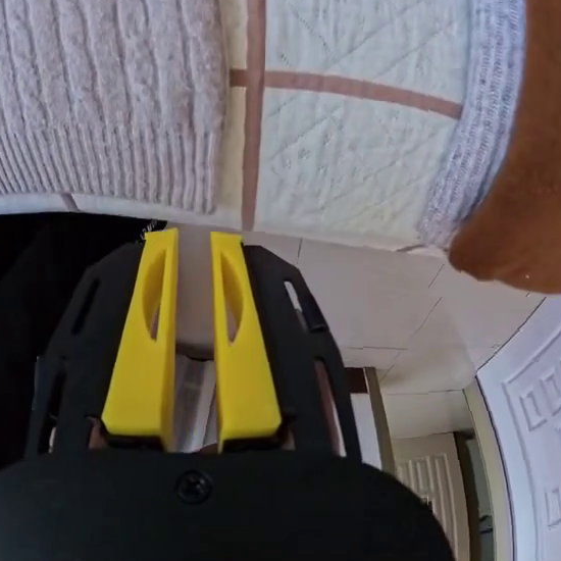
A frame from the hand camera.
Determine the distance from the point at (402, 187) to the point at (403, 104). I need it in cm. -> around 6.1 cm
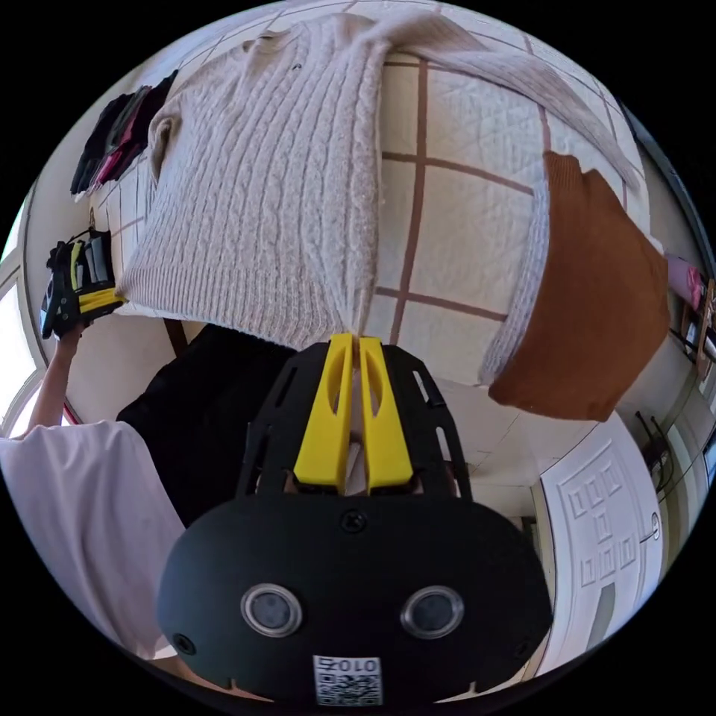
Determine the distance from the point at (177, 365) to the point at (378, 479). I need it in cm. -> around 46.4 cm
